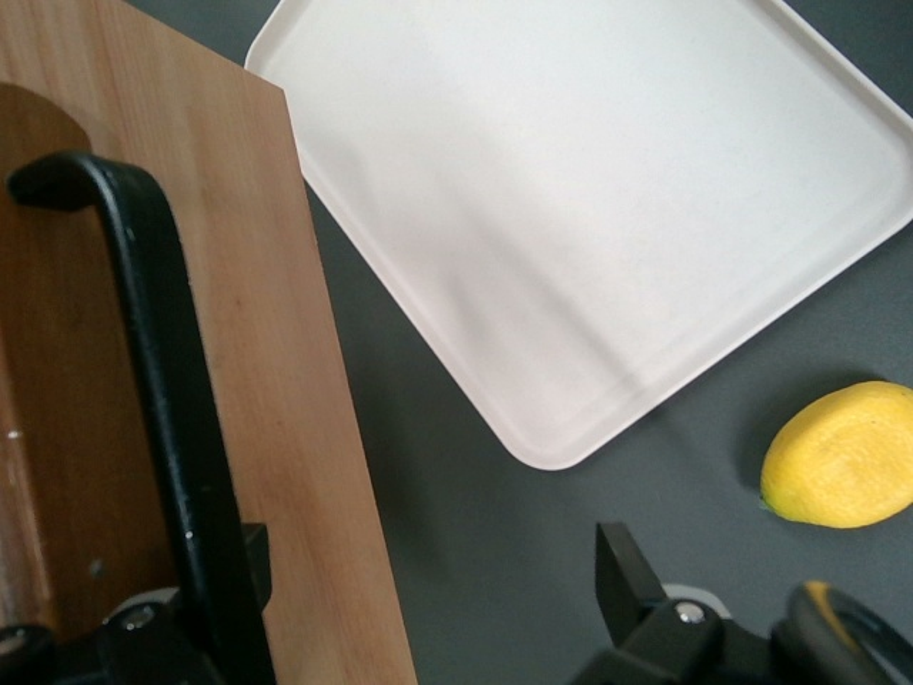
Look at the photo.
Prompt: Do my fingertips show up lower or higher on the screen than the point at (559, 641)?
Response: Higher.

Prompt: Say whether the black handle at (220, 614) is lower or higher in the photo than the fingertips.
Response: Lower.

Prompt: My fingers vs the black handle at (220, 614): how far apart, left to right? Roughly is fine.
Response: Left: 0.04 metres.

